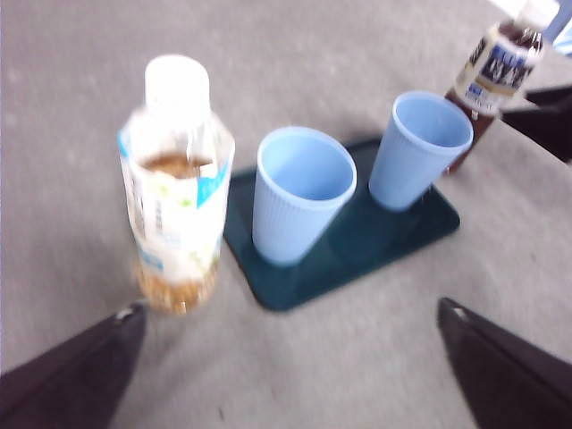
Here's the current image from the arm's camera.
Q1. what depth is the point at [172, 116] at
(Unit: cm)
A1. 20.1 cm.

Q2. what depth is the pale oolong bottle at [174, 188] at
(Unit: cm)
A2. 21.6 cm.

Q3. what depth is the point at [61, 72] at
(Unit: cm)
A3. 47.1 cm.

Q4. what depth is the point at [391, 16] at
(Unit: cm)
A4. 74.9 cm.

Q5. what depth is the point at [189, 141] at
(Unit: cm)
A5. 21.5 cm.

